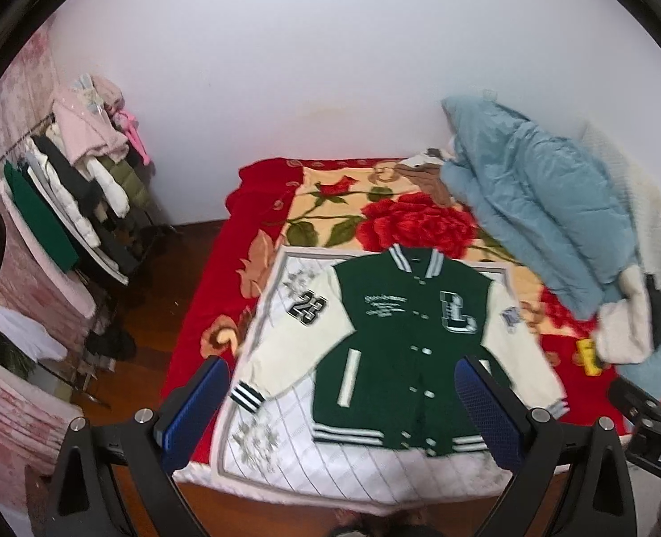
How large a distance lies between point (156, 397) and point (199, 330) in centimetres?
67.5

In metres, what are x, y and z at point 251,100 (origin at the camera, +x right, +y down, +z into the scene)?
(-0.367, -0.772, 1.054)

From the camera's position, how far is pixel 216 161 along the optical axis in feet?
4.353

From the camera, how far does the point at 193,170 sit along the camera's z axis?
4.491ft

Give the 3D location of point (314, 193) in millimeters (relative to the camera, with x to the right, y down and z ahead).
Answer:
(-68, -316, 1124)

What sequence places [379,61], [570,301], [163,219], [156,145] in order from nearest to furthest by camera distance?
[570,301], [379,61], [156,145], [163,219]

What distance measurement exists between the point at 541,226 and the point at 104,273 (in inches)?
72.57

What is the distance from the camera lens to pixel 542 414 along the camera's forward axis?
0.198 ft

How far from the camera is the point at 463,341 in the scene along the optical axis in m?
0.630

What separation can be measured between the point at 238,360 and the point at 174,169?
1265mm

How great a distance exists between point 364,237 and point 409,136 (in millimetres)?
604

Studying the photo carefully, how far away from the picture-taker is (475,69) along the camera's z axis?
81.2cm

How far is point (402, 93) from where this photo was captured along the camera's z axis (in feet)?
3.209

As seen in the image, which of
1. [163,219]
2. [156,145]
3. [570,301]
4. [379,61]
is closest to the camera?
[570,301]

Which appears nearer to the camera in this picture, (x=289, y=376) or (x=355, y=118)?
(x=289, y=376)

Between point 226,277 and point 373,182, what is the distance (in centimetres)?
70.9

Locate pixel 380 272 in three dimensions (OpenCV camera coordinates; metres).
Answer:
(0.150, 0.010, 0.813)

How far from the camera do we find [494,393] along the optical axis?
0.077 metres

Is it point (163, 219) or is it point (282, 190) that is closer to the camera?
point (282, 190)

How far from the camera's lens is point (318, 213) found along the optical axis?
1.037m

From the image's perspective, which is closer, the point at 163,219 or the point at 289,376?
the point at 289,376

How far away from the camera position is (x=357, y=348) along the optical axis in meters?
0.663

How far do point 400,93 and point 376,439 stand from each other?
4.036ft
